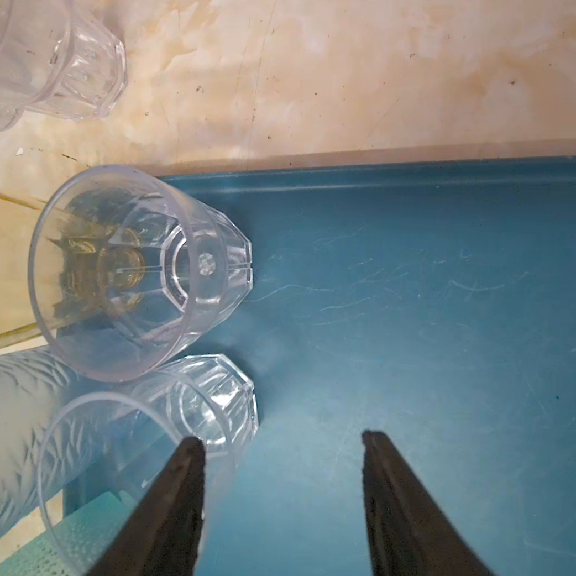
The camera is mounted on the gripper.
How much more must the gripper move forward for its fingers to be level with the tray at pixel x=510, y=313 in millimetres? Roughly is fine. Leave out the unit.
Answer: 102
Could you tell me how far to the left or right the tray at pixel x=510, y=313 is from the fingers in millimetres? Roughly is fine. Leave out the unit. Count right as positive.
Answer: 121
